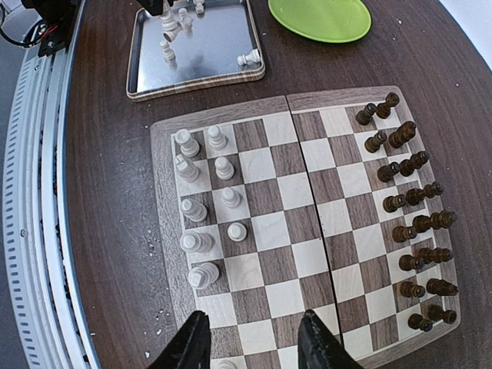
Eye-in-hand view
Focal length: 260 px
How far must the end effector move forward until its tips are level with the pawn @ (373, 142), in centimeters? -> 16.4 cm in the pointing direction.
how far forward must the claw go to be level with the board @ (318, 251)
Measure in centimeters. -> The board @ (318, 251): 11.3 cm.
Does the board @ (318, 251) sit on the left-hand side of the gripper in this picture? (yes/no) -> No.
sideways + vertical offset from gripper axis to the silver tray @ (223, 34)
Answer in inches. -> Aligning the claw with the silver tray @ (223, 34) in the gripper's frame takes 1.5 in to the left and 5.6 in up.
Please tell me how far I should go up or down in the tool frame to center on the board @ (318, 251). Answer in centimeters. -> The gripper's vertical error to the board @ (318, 251), expressed in its own frame, is 5.6 cm down.
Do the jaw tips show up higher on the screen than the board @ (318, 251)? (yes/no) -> No.
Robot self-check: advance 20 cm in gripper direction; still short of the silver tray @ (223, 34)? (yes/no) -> Yes.
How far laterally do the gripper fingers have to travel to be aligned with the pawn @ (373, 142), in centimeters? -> Close to 11.6 cm to the right.
